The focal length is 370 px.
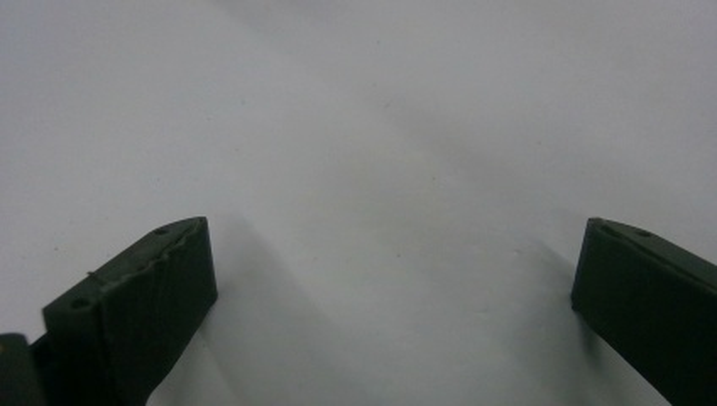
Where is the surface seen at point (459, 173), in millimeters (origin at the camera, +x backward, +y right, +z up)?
(-130, 36, 10)

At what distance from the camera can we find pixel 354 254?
0.120 metres

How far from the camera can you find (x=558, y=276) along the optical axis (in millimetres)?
116

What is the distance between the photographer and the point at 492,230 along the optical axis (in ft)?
0.399

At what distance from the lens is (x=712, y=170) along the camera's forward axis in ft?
0.425

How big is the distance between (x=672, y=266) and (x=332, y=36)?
0.139 meters

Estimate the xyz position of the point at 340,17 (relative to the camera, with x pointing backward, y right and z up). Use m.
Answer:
(-0.159, -0.007, 0.080)

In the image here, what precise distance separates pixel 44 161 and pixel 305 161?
9.8cm

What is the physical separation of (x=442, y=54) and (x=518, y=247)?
84 millimetres

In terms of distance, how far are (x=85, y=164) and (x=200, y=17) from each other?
7.9cm

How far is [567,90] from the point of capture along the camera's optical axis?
143mm

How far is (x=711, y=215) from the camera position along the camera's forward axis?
0.123 m

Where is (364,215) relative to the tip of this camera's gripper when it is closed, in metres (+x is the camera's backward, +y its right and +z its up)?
(-0.012, -0.007, 0.002)

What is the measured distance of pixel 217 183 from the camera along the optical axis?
13.0 cm

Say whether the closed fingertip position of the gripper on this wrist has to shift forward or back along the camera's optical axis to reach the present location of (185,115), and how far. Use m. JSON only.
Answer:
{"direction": "forward", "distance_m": 0.029}

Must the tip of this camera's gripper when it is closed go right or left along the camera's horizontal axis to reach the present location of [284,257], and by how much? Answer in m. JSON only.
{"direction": "left", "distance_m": 0.033}

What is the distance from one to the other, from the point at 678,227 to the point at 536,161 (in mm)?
50

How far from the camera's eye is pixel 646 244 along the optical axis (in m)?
0.068

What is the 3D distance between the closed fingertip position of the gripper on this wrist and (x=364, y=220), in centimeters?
1.3

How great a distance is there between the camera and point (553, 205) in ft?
0.409

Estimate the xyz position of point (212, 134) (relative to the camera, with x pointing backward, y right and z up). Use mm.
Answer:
(-138, -55, 26)

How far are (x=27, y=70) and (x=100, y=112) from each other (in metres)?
0.043
